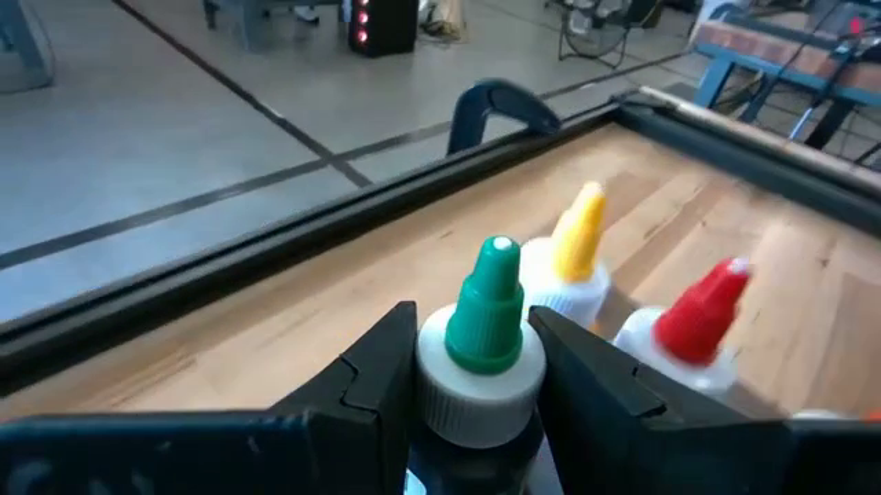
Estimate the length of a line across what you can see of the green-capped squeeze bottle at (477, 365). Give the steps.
Physical span ≈ 2.5 cm
Opposite edges: (417, 363), (545, 369)
Apparent span = √((545 − 417)² + (369 − 363)²) = 128 px
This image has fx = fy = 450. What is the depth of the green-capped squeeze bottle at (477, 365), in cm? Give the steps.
Distance from the camera = focal length × physical span ÷ apparent span = 450 × 2.5 ÷ 128 = 8.8 cm
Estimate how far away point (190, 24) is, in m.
3.13
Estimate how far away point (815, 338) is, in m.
0.27
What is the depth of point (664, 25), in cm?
506.2
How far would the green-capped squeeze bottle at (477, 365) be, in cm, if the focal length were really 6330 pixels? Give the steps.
Distance from the camera = focal length × physical span ÷ apparent span = 6330 × 2.5 ÷ 128 = 123.6 cm
